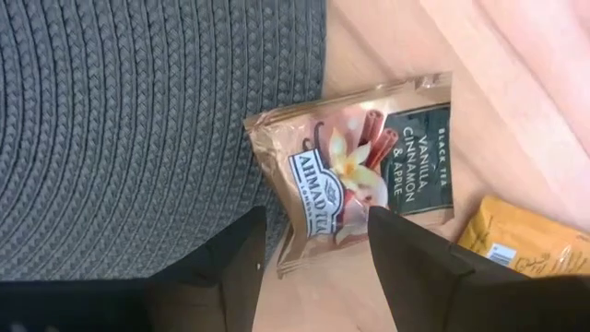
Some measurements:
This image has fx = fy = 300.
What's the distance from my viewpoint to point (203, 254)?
67 mm
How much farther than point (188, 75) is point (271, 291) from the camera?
28 mm
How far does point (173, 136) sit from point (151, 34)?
35 mm
